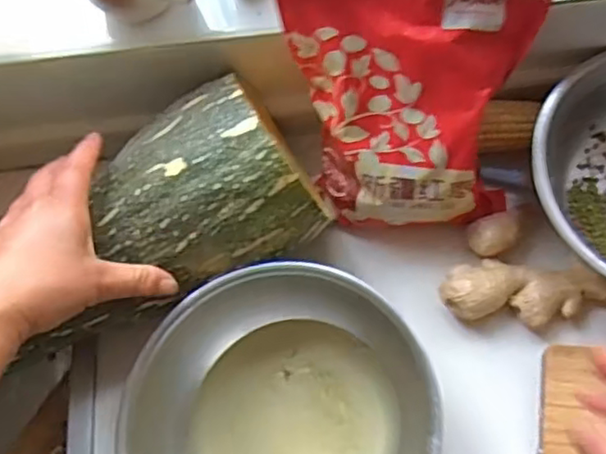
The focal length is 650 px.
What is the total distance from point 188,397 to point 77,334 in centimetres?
9.7

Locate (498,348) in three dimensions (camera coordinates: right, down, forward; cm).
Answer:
(16.6, 10.3, 53.9)

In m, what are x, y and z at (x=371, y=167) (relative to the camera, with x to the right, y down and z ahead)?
(0.056, -0.048, 0.518)

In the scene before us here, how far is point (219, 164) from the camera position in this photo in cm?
47.2

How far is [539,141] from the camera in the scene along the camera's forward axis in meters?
0.527

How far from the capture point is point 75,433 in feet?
1.873

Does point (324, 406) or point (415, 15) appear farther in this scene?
point (324, 406)

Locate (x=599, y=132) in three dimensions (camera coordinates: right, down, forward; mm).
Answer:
(287, -91, 595)

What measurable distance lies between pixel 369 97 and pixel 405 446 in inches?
10.94

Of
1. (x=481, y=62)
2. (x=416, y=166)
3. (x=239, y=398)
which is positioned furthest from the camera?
(x=239, y=398)

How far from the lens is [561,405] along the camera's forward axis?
0.499 metres

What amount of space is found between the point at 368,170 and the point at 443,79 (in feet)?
0.312

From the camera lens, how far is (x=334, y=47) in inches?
19.01

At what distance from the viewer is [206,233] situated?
48.7 centimetres

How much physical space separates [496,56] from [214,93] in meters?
0.213

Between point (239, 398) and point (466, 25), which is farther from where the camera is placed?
point (239, 398)

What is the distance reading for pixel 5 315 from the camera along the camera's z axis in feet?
1.248

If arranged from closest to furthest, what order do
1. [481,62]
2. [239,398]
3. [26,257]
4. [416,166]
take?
[26,257] → [481,62] → [416,166] → [239,398]

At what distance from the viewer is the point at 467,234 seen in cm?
56.1

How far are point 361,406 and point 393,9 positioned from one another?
1.039 feet

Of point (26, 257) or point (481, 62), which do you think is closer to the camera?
point (26, 257)

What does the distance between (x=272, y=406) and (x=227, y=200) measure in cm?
18.9

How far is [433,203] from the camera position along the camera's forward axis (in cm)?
52.3
